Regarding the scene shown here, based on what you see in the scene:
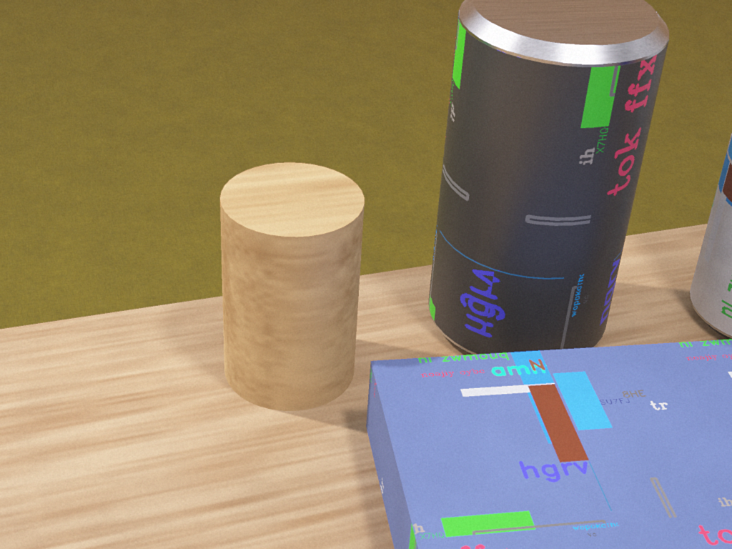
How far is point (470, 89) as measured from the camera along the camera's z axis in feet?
1.146

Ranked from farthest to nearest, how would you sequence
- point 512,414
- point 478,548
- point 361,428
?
1. point 361,428
2. point 512,414
3. point 478,548

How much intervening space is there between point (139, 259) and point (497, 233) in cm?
148.8

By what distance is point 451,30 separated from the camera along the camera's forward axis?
2.644 m

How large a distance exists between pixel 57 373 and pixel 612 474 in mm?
188

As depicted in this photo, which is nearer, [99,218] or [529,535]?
[529,535]

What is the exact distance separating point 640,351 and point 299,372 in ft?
0.361

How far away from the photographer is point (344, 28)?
103.15 inches

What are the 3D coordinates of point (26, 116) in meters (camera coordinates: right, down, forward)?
(-0.658, -0.306, 2.174)

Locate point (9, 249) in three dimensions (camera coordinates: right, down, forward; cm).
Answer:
(-57.2, -4.0, 179.8)

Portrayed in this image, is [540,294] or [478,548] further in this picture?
[540,294]

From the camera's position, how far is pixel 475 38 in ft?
1.116

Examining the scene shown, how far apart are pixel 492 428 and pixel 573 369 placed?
0.133ft

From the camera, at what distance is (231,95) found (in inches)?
90.47

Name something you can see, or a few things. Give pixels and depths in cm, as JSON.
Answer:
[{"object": "can", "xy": [541, 169], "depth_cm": 34.6}]

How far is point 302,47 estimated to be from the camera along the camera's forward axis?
8.255 feet

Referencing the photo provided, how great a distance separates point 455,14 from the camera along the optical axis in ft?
8.945

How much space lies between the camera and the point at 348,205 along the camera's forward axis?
1.144ft
